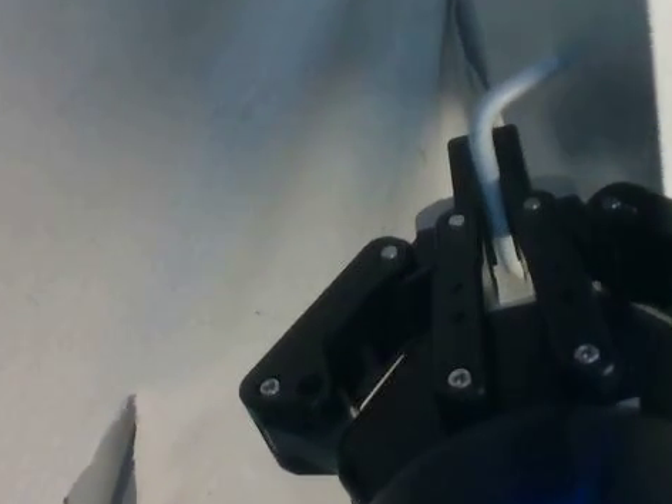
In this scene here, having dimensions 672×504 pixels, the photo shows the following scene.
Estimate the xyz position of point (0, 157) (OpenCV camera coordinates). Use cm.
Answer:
(-18.0, -5.1, 48.4)

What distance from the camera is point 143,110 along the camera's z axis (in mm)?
499

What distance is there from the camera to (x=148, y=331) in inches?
22.76

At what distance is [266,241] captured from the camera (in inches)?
22.71

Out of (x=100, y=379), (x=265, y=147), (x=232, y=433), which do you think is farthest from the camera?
(x=232, y=433)

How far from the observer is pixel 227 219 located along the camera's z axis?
1.824 ft

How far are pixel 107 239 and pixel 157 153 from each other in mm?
63

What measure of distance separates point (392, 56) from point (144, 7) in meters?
0.15

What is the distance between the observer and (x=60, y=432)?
1.950 feet

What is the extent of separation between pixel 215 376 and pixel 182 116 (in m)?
0.20

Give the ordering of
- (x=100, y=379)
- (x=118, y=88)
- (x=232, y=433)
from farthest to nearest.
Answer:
(x=232, y=433), (x=100, y=379), (x=118, y=88)

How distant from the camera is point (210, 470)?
0.67m

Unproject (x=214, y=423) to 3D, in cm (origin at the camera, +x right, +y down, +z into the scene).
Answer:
(-9.1, 12.8, 64.5)

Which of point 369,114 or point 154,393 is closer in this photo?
point 369,114

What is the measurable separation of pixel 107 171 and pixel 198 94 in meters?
0.07

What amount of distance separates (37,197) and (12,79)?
70mm

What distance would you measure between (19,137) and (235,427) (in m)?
0.28

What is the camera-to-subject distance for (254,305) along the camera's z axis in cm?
60.2

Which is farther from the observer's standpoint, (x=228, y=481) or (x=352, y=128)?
(x=228, y=481)

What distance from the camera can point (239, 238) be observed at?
567 mm

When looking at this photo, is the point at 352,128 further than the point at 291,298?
No

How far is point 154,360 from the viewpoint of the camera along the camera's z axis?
1.946 feet

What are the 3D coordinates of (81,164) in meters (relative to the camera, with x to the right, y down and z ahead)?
(-0.143, -0.049, 0.502)
